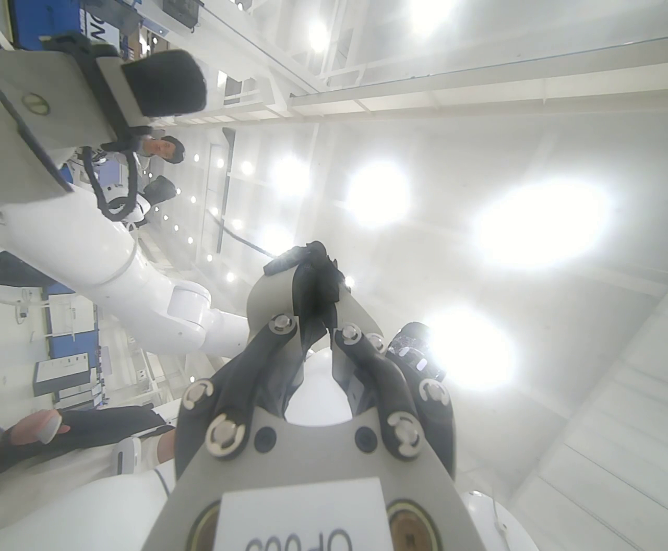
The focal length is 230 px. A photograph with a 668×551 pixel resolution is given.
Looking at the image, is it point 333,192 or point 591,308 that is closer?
point 591,308

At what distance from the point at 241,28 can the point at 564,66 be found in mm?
5142

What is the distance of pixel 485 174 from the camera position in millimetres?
4041

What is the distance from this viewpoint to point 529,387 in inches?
158.49

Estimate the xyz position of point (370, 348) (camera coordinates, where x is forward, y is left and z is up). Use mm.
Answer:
(86, -18, -28)

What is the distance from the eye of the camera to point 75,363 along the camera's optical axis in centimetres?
437.9

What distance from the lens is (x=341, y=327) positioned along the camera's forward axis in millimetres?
94

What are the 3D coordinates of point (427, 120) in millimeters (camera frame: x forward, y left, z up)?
(4430, -2014, 2912)

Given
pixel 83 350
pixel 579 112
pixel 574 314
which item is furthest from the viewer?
pixel 83 350

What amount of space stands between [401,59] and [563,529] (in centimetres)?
807.8

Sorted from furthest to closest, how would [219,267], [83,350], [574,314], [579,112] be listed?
1. [219,267]
2. [83,350]
3. [574,314]
4. [579,112]

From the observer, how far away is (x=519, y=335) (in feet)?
13.36

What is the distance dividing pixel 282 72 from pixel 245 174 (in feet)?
9.71

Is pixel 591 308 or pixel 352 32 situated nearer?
pixel 591 308

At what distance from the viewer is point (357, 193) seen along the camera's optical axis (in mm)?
5338

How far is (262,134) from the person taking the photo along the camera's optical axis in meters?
6.71

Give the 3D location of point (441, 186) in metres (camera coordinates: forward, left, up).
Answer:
(4.425, -2.281, 1.670)

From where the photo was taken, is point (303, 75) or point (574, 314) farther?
point (303, 75)

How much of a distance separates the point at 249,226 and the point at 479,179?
19.415 feet

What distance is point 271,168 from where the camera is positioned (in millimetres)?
6652

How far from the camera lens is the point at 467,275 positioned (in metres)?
4.38

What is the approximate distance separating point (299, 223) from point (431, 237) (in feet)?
10.80

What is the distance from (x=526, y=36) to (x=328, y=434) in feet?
17.55
